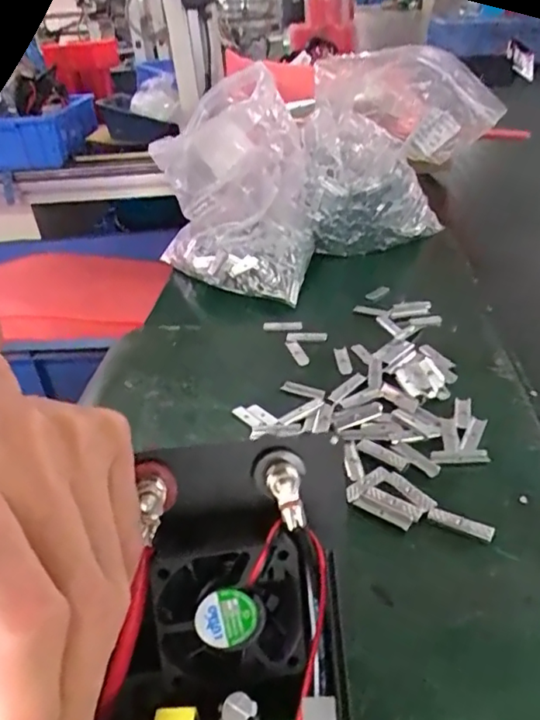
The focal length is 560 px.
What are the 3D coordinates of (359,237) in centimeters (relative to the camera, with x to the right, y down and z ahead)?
(8.0, -11.0, 50.2)

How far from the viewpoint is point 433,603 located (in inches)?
9.27

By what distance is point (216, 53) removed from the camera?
30.17 inches

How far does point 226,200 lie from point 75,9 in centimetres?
187.6

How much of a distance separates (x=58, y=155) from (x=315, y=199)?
1.907 ft

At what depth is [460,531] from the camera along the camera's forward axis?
266 mm

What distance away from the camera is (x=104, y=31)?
184.7cm

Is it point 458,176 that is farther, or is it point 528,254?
point 528,254

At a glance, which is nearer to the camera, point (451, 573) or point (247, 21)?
point (451, 573)

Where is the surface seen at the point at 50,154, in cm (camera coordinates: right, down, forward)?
(-34.5, -32.2, 87.7)

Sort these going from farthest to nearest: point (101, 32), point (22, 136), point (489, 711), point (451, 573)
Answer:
point (101, 32), point (22, 136), point (451, 573), point (489, 711)

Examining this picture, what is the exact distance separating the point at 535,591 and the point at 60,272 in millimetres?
954

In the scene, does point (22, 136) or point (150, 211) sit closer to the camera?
point (22, 136)

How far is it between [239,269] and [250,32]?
5.881 feet

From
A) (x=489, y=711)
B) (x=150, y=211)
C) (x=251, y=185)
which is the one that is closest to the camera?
(x=489, y=711)

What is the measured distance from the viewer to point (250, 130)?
48.4cm

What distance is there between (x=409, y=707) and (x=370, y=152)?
396mm

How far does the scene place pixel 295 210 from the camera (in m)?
0.513

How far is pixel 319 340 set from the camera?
0.411 meters

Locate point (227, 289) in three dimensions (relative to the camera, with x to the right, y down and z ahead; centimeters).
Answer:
(-3.7, -6.2, 49.2)

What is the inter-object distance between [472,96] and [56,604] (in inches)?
17.95

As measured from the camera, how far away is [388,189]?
1.524 ft

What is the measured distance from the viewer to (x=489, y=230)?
71.9cm
